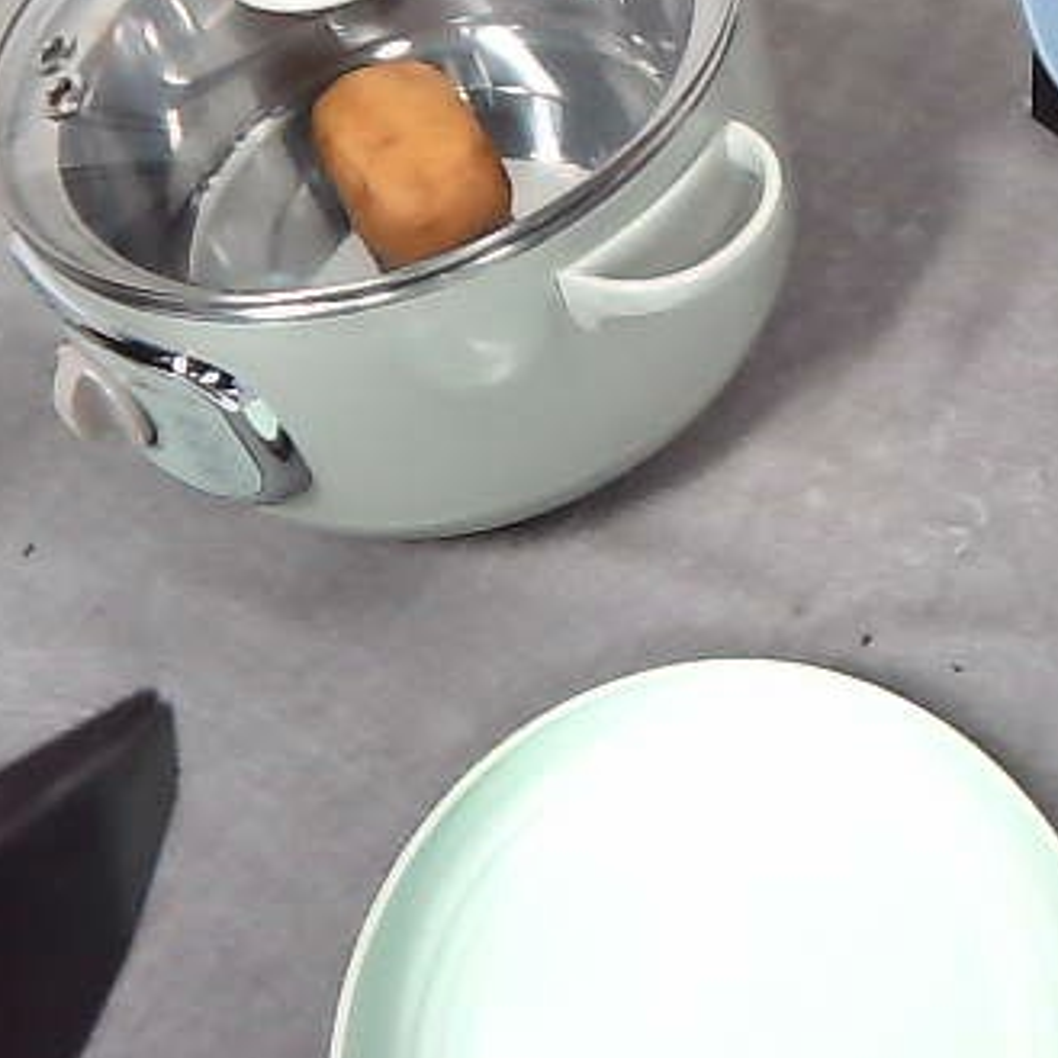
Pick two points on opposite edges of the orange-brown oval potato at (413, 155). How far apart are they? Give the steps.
True span ≈ 5.1 cm
Edges: (340, 192), (478, 123)
Apparent span = √((478 - 340)² + (192 - 123)²) = 154 px
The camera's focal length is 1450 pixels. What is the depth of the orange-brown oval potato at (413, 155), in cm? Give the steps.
Depth = focal length × true span / apparent span = 1450 × 5.1 / 154 = 48.0 cm
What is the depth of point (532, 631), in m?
0.469
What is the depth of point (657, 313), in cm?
41.8
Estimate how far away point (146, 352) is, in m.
0.413
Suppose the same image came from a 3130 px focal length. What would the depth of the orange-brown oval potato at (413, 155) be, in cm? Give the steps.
Depth = focal length × true span / apparent span = 3130 × 5.1 / 154 = 103.7 cm
